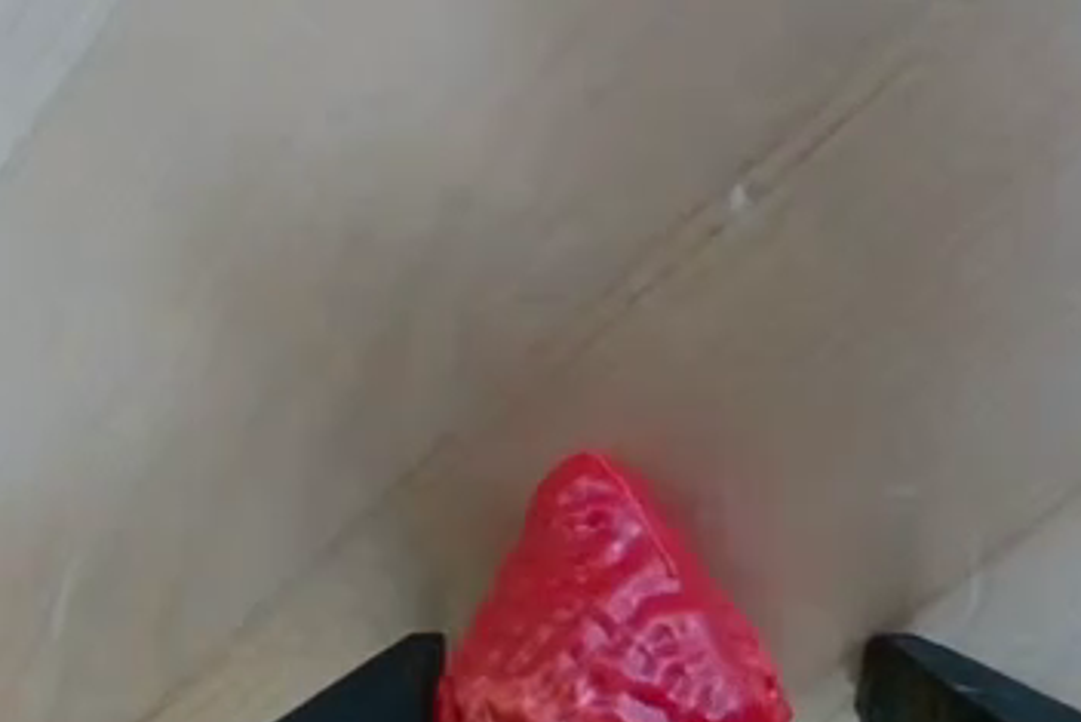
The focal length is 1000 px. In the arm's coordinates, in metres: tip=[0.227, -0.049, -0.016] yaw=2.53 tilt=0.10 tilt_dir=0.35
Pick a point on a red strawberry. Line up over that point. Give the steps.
Red strawberry: pixel (609, 671)
Where the gripper would land: (638, 675)
Error right in the image ≈ -0.003 m
Error up in the image ≈ 0.014 m
Image right, in the arm's axes = (cos(yaw), sin(yaw)) = (cos(2.53), sin(2.53)) = (-0.819, 0.574)
Image up, in the arm's axes = (-sin(yaw), cos(yaw)) = (-0.574, -0.819)
Move = error right · image right + error up · image up = -0.003 · (-0.819, 0.574) + 0.014 · (-0.574, -0.819) = (-0.006, -0.013) m
New position = tip + move = (0.227, -0.049) + (-0.006, -0.013) = (0.221, -0.062) m
Distance to move = √((-0.006)² + (-0.013)²) = 0.014 m
Already lined up (within 0.02 m)? 0.014 < 0.02, so yes
